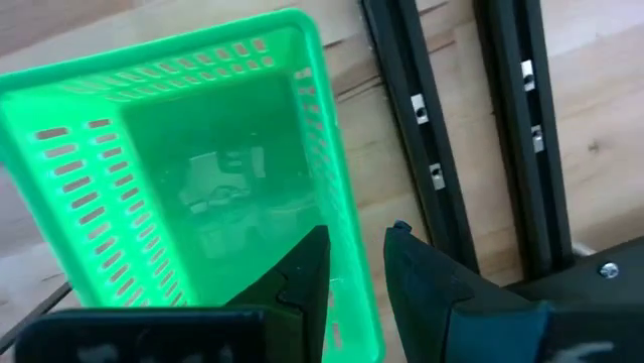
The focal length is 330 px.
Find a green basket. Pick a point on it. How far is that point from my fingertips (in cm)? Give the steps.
Where the fingertips would meet: at (359, 238), depth ≈ 10.9 cm
Green basket: at (171, 144), depth ≈ 17.2 cm
Forward = object depth - fingertip depth = 17.2 - 10.9 = 6.3 cm
Right of the fingertips ≈ -9.3 cm
Down from the fingertips ≈ -3.9 cm
Total distance = √(forward² + right² + down²) = √(6.3² + (-9.3)² + (-3.9)²) = 11.9 cm
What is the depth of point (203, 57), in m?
0.122
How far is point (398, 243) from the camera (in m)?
0.089
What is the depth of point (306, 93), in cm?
14.5
